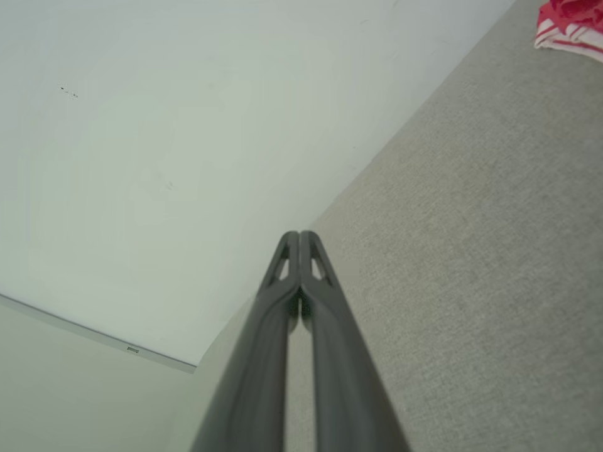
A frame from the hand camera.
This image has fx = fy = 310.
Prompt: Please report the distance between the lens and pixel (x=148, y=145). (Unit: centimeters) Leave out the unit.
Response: 65.0

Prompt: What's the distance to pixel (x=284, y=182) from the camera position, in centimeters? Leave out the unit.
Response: 68.2

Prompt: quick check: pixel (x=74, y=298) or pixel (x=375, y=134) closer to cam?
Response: pixel (x=375, y=134)

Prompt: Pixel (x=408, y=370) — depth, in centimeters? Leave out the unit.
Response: 20.7

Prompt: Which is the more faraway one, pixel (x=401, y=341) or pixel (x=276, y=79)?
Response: pixel (x=276, y=79)

